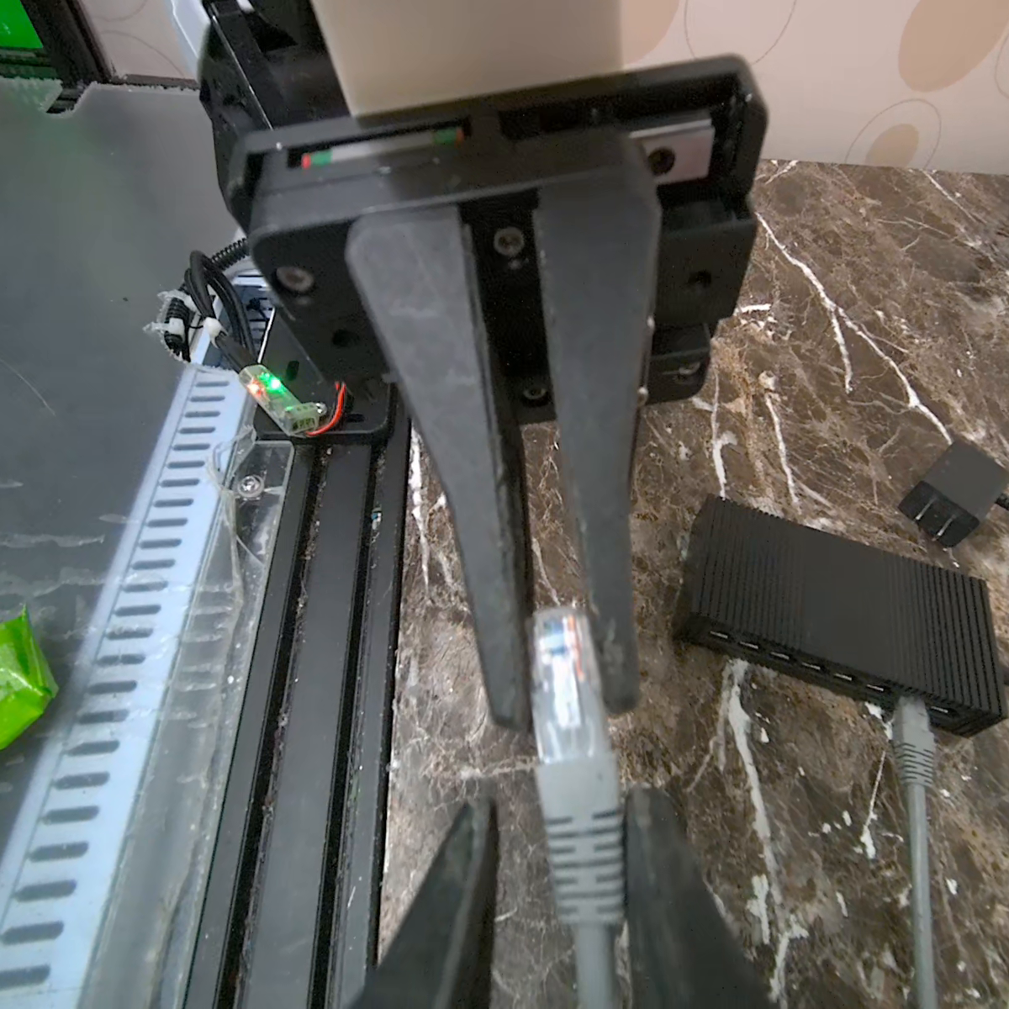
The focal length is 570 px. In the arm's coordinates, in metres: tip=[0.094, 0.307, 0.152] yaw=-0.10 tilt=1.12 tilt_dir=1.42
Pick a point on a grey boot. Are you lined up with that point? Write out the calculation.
Grey boot: pixel (585, 839)
Going straight down, the gripper lands at: (555, 822)
Offset right in the image ≈ 0.003 m
Offset up in the image ≈ -0.004 m
Image right, in the arm's axes = (cos(yaw), sin(yaw)) = (cos(-0.10), sin(-0.10)) = (0.995, -0.100)
Image up, in the arm's axes = (-sin(yaw), cos(yaw)) = (0.100, 0.995)
Move = offset right × image right + offset up × image up = 0.003 × (0.995, -0.100) + (-0.004) × (0.100, 0.995) = (0.003, -0.004) m
New position = tip + move = (0.094, 0.307) + (0.003, -0.004) = (0.097, 0.303) m
Distance to move = √(0.003² + (-0.004)²) = 0.005 m
Lined up (within 0.02 m)? 0.005 < 0.02, so yes
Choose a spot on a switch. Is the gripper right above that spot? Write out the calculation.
Switch: pixel (837, 594)
Going straight down, the gripper lands at: (555, 822)
Offset right in the image ≈ 0.146 m
Offset up in the image ≈ 0.109 m
Image right, in the arm's axes = (cos(yaw), sin(yaw)) = (cos(-0.10), sin(-0.10)) = (0.995, -0.100)
Image up, in the arm's axes = (-sin(yaw), cos(yaw)) = (0.100, 0.995)
Move = offset right × image right + offset up × image up = 0.146 × (0.995, -0.100) + 0.109 × (0.100, 0.995) = (0.156, 0.094) m
New position = tip + move = (0.094, 0.307) + (0.156, 0.094) = (0.250, 0.401) m
Distance to move = √(0.156² + 0.094²) = 0.182 m
Lined up (within 0.02 m)? 0.182 ≥ 0.02, so no
